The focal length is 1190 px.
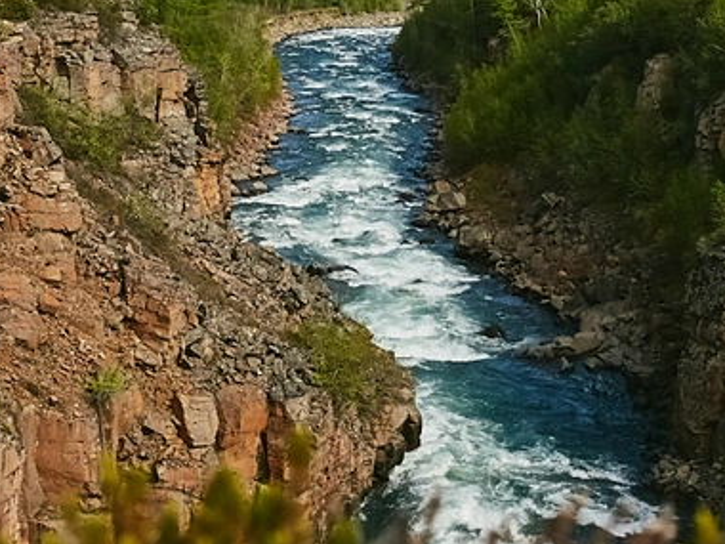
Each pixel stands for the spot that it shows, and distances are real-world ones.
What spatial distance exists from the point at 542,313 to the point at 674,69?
9693 millimetres

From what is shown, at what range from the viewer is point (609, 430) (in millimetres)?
25923

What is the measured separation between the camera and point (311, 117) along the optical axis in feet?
188

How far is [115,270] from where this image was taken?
19946mm

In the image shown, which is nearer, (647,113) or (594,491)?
(594,491)

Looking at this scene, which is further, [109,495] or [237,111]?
[237,111]

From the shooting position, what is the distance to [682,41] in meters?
37.1

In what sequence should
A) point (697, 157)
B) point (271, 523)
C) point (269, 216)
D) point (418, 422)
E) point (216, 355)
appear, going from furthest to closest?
point (269, 216) > point (697, 157) > point (418, 422) > point (216, 355) > point (271, 523)

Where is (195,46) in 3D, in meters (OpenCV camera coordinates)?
(-7.56, -10.19, 53.37)

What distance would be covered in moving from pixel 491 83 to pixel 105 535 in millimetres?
43664

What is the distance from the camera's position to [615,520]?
5.26 m

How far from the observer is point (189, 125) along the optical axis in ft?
122

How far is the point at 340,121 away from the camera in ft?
185

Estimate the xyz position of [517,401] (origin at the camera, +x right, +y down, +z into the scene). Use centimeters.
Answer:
(349, 290, 2696)

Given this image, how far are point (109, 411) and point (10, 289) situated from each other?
2419mm

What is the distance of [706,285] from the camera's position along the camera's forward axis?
84.6 feet

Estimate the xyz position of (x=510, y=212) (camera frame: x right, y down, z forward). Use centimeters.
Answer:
(493, -198, 3963)

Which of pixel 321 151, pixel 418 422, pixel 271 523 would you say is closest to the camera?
pixel 271 523

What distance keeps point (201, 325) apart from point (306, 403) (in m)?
2.24

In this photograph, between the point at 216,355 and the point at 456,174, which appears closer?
the point at 216,355

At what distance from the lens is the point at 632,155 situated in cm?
3613

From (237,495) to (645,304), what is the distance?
2615cm

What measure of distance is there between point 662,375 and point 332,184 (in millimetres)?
19610
